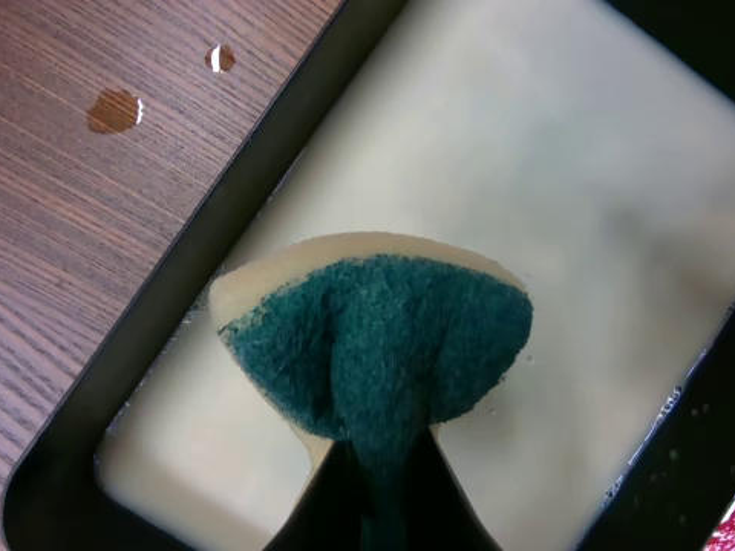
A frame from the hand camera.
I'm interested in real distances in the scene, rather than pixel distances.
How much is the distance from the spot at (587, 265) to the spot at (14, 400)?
21.6 centimeters
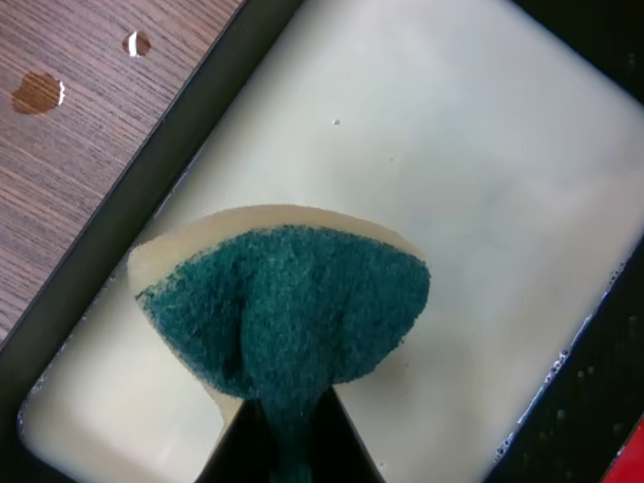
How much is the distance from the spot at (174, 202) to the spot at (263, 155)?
3.9 centimeters
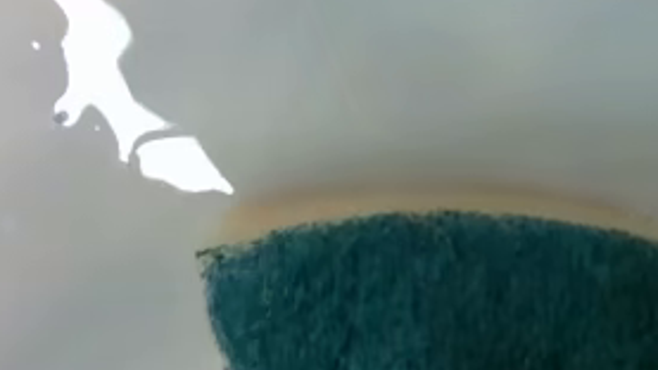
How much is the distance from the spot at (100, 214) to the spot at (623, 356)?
7.2 centimeters
